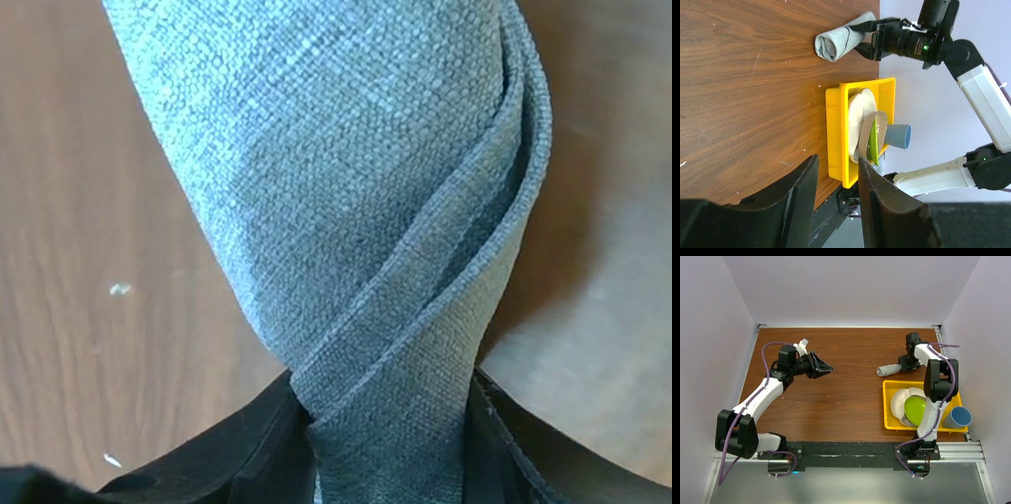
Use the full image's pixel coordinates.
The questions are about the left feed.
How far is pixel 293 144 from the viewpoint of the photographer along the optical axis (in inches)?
3.65

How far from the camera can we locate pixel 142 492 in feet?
0.222

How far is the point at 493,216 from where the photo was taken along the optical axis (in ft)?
0.318

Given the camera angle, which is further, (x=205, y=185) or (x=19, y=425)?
(x=19, y=425)

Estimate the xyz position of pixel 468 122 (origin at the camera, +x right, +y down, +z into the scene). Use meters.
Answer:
(0.020, -0.019, 0.089)

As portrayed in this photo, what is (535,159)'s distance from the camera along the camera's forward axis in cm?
9.4

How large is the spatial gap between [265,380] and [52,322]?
66mm

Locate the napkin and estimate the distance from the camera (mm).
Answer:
(353, 154), 91 mm

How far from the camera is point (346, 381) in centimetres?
10.6

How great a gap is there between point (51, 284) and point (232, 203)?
0.095 metres

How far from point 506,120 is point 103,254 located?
112mm

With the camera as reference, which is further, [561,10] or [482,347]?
[482,347]

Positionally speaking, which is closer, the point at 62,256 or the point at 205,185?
the point at 205,185

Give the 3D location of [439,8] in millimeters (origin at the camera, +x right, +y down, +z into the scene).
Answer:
(14, -33, 82)

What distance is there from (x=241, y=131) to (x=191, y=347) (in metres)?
0.091

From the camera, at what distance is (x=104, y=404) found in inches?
7.74

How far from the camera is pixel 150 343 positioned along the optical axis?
17.4 cm

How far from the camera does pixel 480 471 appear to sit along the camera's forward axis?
9.8 cm
